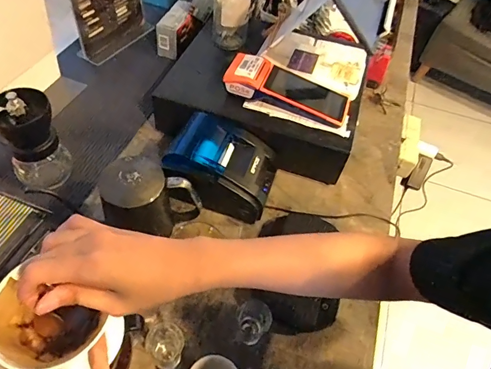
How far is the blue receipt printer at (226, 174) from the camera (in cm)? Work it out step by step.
Edge pixels: (171, 140), (267, 198)
Actual size: about 19.4 cm
Size in the image = sqrt((267 - 171)^2 + (198 - 140)^2) = 112 px
Focal length: about 380 px
Depth = focal length * actual size / size in the image = 380 * 19.4 / 112 = 65.8 cm
